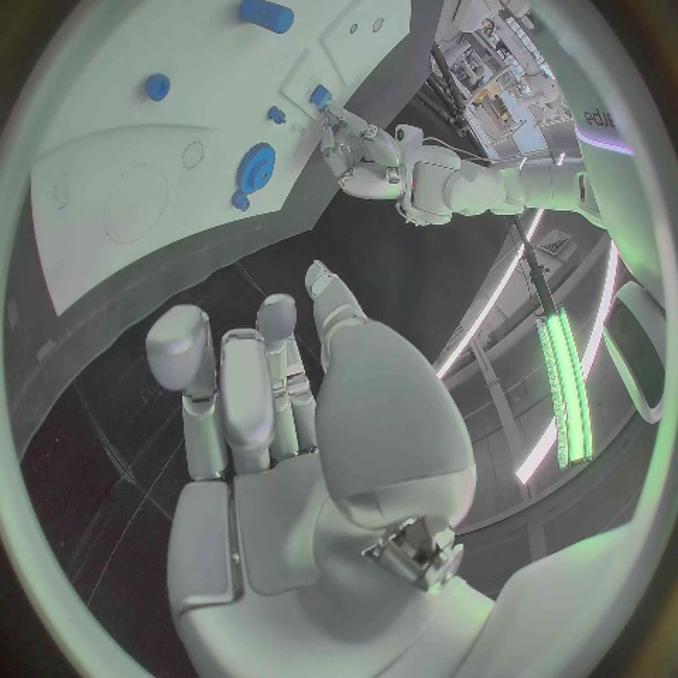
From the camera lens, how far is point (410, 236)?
3.422ft

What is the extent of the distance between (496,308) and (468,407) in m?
1.661

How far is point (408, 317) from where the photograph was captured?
1190 millimetres

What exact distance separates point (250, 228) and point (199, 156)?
215 millimetres

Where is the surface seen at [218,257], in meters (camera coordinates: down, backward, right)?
(-0.117, -0.297, -0.205)

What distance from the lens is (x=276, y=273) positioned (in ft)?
3.272

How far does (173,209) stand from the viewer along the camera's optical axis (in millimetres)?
135

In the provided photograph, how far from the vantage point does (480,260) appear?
1.121 meters

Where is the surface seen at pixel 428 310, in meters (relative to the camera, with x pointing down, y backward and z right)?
(-0.157, -1.187, 0.650)

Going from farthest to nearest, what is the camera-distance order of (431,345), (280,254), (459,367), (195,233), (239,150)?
1. (459,367)
2. (431,345)
3. (280,254)
4. (195,233)
5. (239,150)

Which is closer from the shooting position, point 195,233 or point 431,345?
point 195,233

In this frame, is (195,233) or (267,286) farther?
(267,286)

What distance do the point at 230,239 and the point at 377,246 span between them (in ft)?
3.019

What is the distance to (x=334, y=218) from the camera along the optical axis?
968 mm

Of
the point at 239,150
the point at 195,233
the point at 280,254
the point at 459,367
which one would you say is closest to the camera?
the point at 239,150

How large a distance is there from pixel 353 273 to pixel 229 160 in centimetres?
95.9

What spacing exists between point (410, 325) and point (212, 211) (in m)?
1.217

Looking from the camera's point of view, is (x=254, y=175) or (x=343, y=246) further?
(x=343, y=246)

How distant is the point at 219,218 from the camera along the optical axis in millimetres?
219

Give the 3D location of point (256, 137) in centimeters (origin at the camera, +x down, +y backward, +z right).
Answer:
(-19.0, -16.6, -8.9)

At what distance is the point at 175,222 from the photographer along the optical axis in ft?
0.495

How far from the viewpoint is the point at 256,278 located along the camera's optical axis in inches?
38.41

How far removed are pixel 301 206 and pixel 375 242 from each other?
0.668 m
